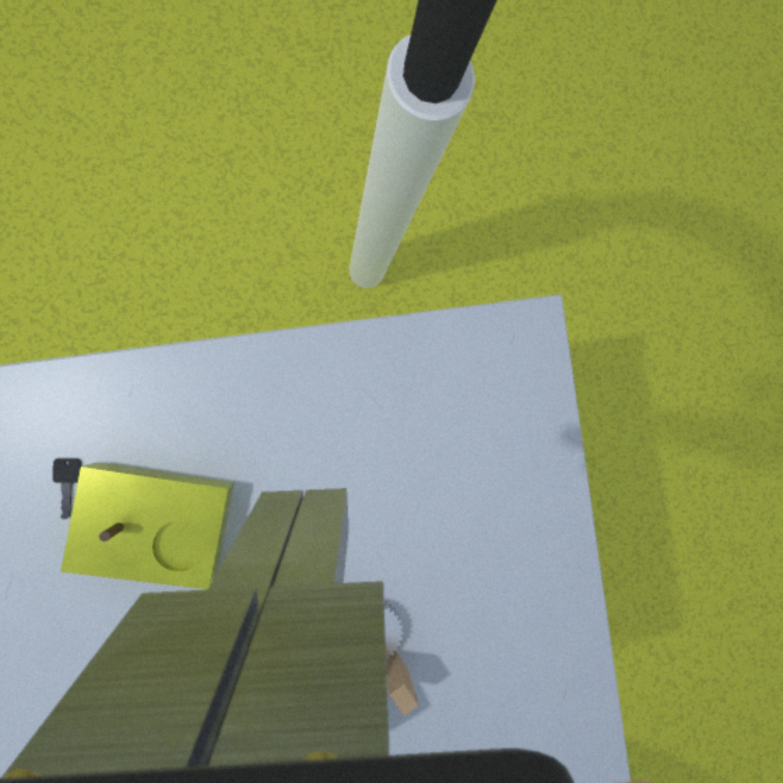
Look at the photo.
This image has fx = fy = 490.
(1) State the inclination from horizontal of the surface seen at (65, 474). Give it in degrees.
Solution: 0°
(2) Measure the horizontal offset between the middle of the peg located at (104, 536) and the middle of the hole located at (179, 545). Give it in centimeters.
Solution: 5.5 centimetres
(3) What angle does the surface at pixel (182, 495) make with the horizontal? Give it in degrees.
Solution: 0°
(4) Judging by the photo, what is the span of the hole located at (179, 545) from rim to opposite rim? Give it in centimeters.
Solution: 4.6 centimetres
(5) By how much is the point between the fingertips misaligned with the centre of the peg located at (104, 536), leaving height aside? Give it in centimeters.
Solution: 19.3 centimetres
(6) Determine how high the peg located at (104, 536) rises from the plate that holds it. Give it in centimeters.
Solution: 2.8 centimetres
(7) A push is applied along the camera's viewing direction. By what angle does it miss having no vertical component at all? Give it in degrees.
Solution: 82°
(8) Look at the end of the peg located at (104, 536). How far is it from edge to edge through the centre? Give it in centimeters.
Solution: 0.9 centimetres
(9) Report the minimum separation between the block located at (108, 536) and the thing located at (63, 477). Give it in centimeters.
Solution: 1.1 centimetres
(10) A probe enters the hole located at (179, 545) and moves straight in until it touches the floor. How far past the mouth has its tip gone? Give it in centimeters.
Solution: 0.6 centimetres
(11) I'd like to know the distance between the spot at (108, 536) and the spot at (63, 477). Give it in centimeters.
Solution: 9.2 centimetres
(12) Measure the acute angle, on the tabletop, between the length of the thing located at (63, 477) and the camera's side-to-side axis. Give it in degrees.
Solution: 88°
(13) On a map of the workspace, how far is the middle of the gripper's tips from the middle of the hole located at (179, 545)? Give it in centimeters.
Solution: 15.8 centimetres
